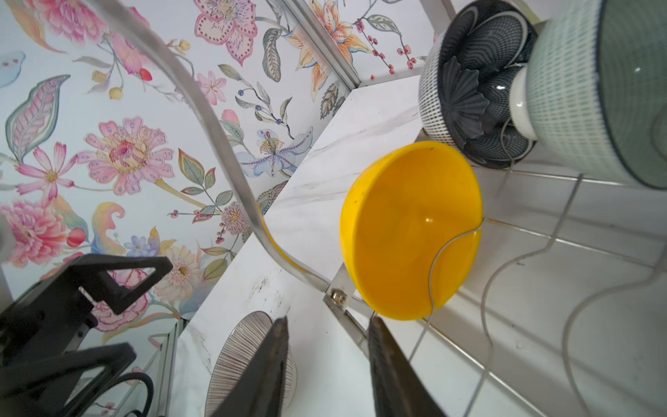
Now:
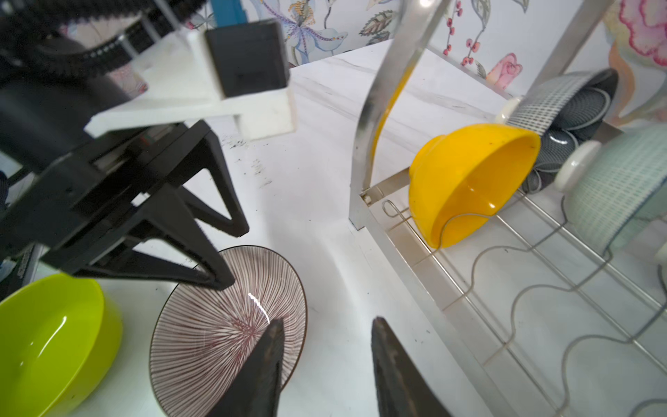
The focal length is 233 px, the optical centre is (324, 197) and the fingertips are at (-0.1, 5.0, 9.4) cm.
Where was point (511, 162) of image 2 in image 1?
[427, 171]
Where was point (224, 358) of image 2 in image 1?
out of view
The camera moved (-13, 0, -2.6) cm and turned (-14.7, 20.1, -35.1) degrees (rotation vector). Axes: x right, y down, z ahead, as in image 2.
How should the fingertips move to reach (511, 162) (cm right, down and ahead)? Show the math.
Match in image 1: (427, 171)
Lens distortion: small
Corrected for the turn = (427, 171) rotated by (14.7, -20.1, 35.1) degrees = (359, 154)
Shift in x = 359 − 511 = -152 px
Pixels from centre = 359 − 324 = 35 px
Depth = (focal length × move right − pixels from centre × move ahead) ÷ shift = (233 × (-13) − 35 × (-2.6)) ÷ (-152) = (-3029 − (-91)) ÷ (-152) = -2938 ÷ (-152) = 19.3 cm
Right of the camera ≈ 15.5 cm
Down from the camera ≈ -2.7 cm
From the fingertips = (right, down, depth) − fingertips = (15.5, -2.7, 19.3) − (-0.1, 5.0, 9.4) = (15.6, -7.7, 9.9) cm
Between the fingers? no
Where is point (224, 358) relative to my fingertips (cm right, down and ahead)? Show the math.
Match in image 1: out of view, so can't triangulate
Depth ≈ 19.8 cm
Right of the camera ≈ -8.6 cm
Down from the camera ≈ 12.8 cm
From the fingertips = (right, down, depth) − fingertips = (-8.6, 12.8, 19.8) − (-0.1, 5.0, 9.4) = (-8.5, 7.8, 10.4) cm
Between the fingers? no
